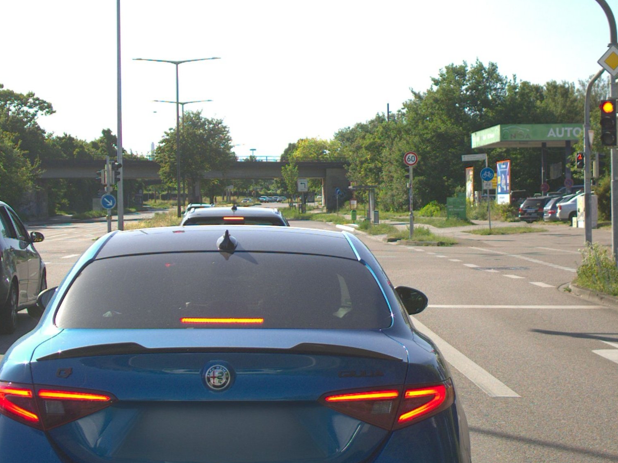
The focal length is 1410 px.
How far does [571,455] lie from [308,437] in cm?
450

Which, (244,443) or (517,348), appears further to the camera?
(517,348)

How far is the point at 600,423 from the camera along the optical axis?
397 inches

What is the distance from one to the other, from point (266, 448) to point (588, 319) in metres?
15.3

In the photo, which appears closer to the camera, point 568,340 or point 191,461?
point 191,461

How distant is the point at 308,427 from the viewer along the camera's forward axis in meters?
4.66

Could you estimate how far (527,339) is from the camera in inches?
647

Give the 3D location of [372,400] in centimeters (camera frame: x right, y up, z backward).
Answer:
(21, -55, -462)

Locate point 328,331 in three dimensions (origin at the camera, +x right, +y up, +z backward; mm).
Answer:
(66, -342, -4822)

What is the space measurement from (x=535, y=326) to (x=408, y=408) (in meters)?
13.7

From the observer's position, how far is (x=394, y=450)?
15.1 feet

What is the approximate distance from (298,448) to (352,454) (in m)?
0.18

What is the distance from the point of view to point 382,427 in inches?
183

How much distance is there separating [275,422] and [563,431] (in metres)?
5.46

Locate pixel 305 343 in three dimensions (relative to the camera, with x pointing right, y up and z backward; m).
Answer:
(-0.01, -0.39, -4.89)

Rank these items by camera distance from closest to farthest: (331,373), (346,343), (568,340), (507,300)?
(331,373)
(346,343)
(568,340)
(507,300)

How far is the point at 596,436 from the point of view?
9.63 m

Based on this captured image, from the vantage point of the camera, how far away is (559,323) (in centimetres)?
1872

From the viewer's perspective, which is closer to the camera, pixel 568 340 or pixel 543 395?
pixel 543 395

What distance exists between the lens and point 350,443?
4647 millimetres

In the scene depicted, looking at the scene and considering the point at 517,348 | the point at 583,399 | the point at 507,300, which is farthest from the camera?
the point at 507,300

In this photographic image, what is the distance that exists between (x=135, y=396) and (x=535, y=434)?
552 cm

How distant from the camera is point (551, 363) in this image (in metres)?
14.0
